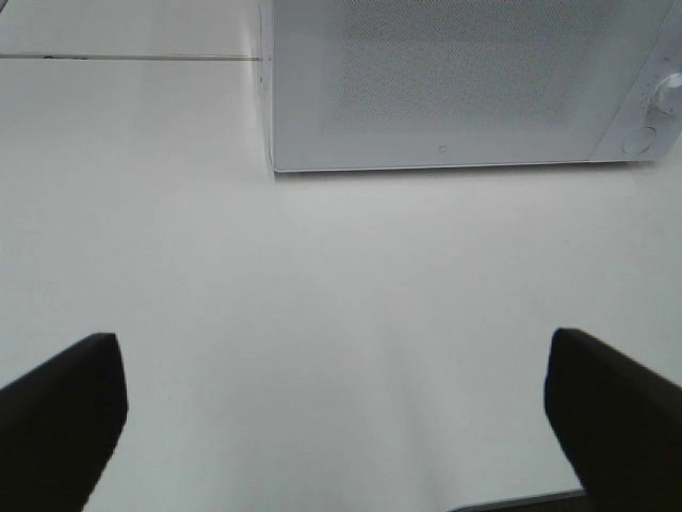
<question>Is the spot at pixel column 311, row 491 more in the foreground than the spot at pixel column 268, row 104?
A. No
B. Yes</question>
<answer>B. Yes</answer>
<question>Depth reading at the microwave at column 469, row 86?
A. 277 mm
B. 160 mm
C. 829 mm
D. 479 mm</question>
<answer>D. 479 mm</answer>
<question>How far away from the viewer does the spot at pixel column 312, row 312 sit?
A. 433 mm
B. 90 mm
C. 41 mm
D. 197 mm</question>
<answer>A. 433 mm</answer>
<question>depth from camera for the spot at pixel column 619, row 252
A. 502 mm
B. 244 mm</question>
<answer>A. 502 mm</answer>
